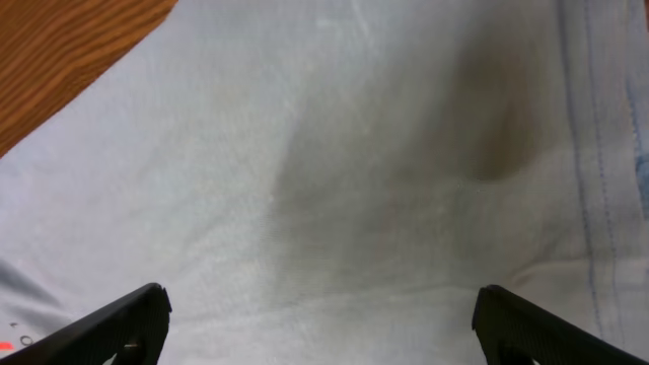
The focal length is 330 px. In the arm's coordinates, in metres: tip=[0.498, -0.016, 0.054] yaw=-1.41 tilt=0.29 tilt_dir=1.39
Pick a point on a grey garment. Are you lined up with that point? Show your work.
Grey garment: pixel (332, 161)
Where the gripper would land: (356, 218)
Error right in the image ≈ -0.012 m
Error up in the image ≈ 0.025 m
Image right, in the arm's axes = (cos(yaw), sin(yaw)) = (cos(-1.41), sin(-1.41)) = (0.160, -0.987)
Image up, in the arm's axes = (-sin(yaw), cos(yaw)) = (0.987, 0.160)
Move = error right × image right + error up × image up = -0.012 × (0.160, -0.987) + 0.025 × (0.987, 0.160) = (0.023, 0.016) m
Goal = tip + move = (0.498, -0.016) + (0.023, 0.016) = (0.521, 0.000) m
Distance to move = √(0.023² + 0.016²) = 0.028 m
Lined up (within 0.02 m)? 0.028 ≥ 0.02, so no
